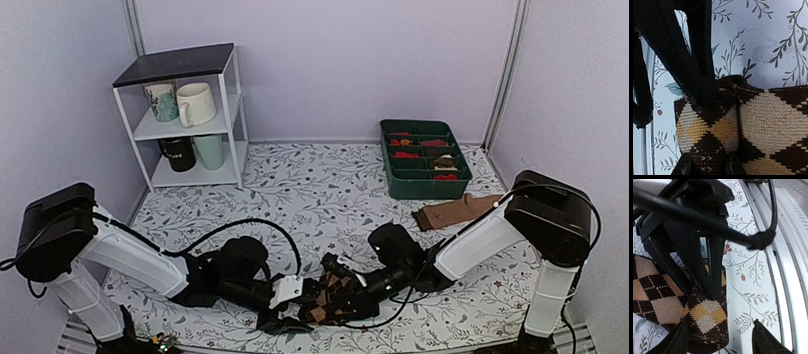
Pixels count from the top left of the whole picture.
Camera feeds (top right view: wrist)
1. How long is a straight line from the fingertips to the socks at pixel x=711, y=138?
2.3 cm
